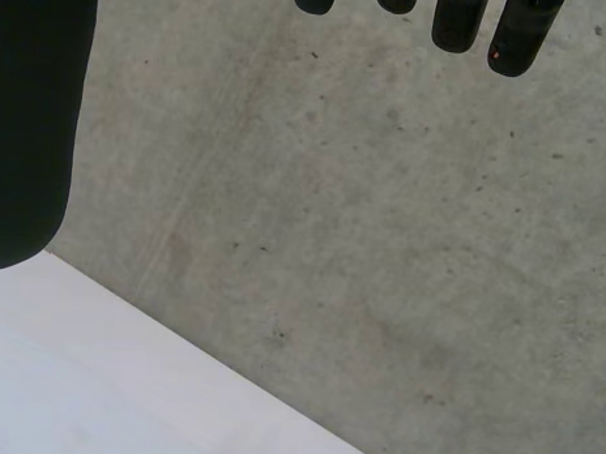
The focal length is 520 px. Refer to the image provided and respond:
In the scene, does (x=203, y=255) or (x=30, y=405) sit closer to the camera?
(x=30, y=405)

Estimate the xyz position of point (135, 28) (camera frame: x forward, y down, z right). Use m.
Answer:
(0.703, -0.281, -0.237)

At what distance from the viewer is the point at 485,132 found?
2.035 feet

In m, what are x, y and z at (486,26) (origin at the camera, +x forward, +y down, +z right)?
(0.606, -0.243, 0.222)

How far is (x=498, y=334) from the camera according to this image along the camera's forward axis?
0.642 m

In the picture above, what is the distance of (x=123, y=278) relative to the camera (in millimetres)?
744

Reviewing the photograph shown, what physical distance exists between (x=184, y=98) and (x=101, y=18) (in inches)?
6.94

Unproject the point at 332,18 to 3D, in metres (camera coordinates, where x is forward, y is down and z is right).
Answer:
(0.644, -0.268, 0.038)

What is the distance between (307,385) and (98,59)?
54.3 cm

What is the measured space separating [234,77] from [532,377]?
53.5 cm

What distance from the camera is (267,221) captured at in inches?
27.16

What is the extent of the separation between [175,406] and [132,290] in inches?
8.58

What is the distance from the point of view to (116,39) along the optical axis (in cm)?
71.1

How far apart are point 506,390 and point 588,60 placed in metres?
0.408

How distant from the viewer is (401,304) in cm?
66.3

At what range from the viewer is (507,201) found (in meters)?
0.623

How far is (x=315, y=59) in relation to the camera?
2.146ft

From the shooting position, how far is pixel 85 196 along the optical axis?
2.444ft

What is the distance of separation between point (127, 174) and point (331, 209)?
0.297m

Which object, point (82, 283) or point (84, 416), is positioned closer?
point (84, 416)
